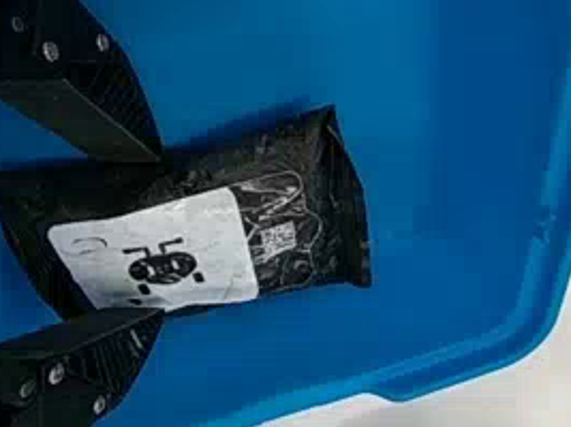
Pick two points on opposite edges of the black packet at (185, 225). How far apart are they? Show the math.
Real span ≈ 13.7 cm
Edge pixels: (19, 257), (361, 193)
Apparent span = √((361 - 19)² + (257 - 193)²) = 348 px
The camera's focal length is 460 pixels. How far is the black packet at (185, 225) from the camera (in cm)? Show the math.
Distance from the camera = focal length · real span / apparent span = 460 · 13.7 / 348 = 18.1 cm
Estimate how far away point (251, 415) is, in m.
0.190
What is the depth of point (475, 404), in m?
0.372
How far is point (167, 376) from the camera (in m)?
0.201
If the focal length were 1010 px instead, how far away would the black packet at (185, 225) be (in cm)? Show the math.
Distance from the camera = focal length · real span / apparent span = 1010 · 13.7 / 348 = 39.8 cm
